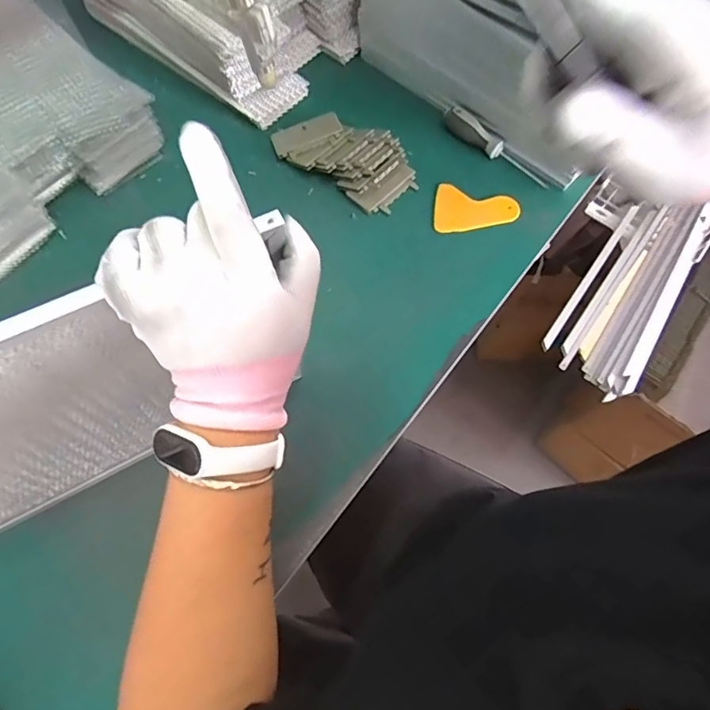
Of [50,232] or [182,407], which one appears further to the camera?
[50,232]

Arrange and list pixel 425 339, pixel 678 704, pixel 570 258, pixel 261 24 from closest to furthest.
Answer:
pixel 678 704 → pixel 261 24 → pixel 425 339 → pixel 570 258

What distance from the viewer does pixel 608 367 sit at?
728mm

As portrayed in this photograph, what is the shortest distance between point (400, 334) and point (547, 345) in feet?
0.77

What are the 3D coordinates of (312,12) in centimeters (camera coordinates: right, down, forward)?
(-5.5, -44.3, 66.9)

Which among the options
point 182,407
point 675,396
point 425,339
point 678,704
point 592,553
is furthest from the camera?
point 675,396

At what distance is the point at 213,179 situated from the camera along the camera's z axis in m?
0.24

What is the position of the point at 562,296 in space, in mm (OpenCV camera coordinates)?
(435, -122, 1086)

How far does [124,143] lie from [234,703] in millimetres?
566

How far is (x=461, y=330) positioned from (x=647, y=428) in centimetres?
45.9

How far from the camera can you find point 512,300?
1.17 meters

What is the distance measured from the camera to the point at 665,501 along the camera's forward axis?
0.897ft

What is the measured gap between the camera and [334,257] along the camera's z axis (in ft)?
2.13

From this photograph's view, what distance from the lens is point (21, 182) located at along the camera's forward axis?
1.757 feet

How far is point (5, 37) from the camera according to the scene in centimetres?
59.7

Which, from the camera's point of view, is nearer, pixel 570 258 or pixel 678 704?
pixel 678 704

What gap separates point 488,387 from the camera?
1260 mm

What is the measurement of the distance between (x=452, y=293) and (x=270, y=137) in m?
0.30

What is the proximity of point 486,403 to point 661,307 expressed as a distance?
549 mm

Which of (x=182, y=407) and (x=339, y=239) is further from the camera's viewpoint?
(x=339, y=239)

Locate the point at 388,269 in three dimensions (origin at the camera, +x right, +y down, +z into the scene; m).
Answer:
(0.042, -0.107, 0.642)

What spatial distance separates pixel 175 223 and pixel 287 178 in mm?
391

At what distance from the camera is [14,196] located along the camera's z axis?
0.53m
